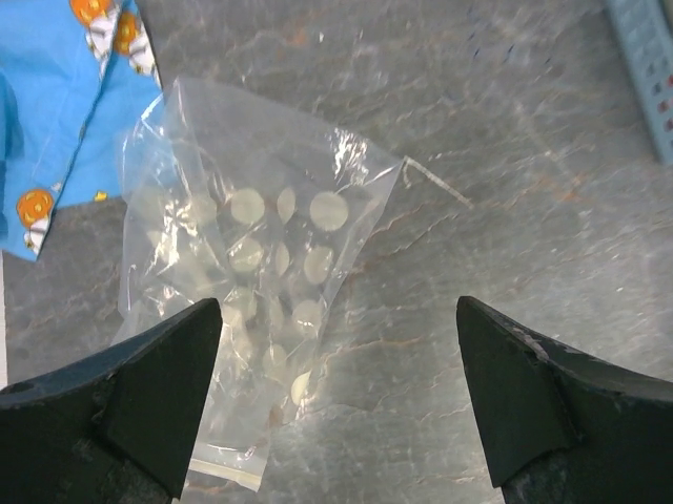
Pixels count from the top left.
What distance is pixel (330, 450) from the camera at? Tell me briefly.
I'd estimate 0.339 metres.

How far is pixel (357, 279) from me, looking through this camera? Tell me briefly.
Close to 0.338 metres.

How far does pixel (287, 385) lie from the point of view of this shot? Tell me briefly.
The camera is 0.339 metres from pixel (287, 385).

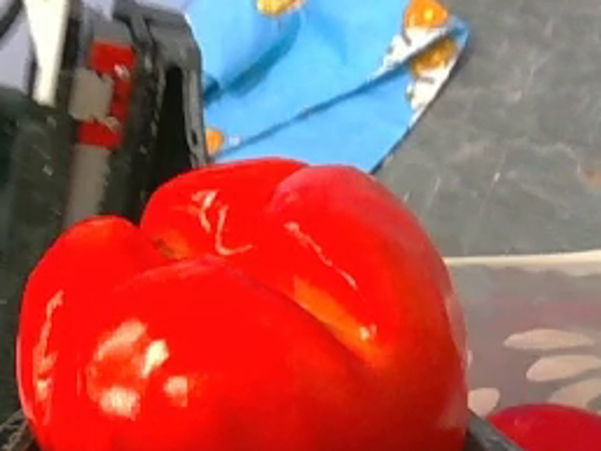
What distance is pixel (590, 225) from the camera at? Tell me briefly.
I'd estimate 0.496 metres.

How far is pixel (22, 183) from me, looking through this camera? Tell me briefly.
Close to 0.171 metres.

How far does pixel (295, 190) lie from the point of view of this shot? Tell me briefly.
The camera is 0.110 metres from pixel (295, 190).

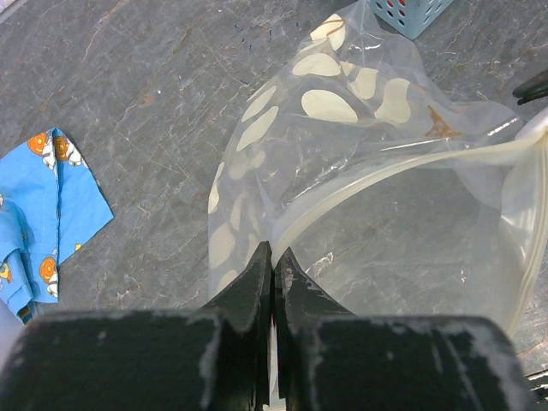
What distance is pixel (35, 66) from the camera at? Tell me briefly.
I'd estimate 0.488 metres.

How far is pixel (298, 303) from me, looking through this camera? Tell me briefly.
Close to 0.083 metres.

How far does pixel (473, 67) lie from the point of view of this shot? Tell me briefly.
The camera is 0.315 metres from pixel (473, 67).

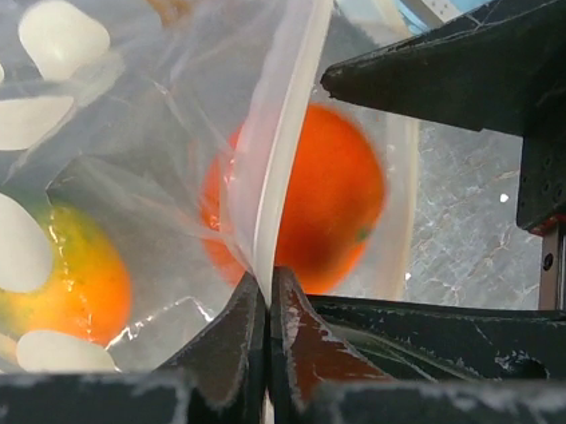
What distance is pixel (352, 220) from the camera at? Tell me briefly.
I'd estimate 0.178 metres.

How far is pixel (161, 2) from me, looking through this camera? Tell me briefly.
Close to 0.300 metres.

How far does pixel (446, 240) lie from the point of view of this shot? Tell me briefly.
The camera is 0.378 metres from pixel (446, 240).

